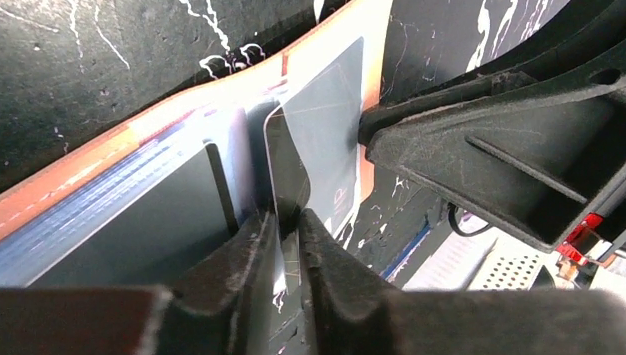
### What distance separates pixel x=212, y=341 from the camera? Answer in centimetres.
Somewhere near 4.6 cm.

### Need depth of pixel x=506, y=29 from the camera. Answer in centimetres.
Approximately 28.9 cm.

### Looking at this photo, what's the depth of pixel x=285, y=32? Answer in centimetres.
Estimated at 12.1 cm.

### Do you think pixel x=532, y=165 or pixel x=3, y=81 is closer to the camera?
Looks like pixel x=3, y=81.

